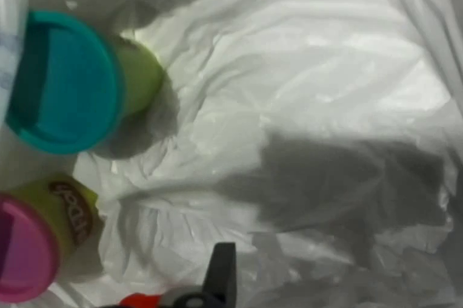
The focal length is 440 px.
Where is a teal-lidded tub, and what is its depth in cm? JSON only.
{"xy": [74, 83], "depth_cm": 15.8}
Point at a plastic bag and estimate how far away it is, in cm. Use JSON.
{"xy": [306, 85], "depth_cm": 19.0}
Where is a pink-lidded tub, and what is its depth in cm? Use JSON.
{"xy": [31, 237], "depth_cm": 18.1}
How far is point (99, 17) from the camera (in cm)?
17.4
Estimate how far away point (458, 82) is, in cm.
18.1
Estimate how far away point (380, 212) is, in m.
0.198
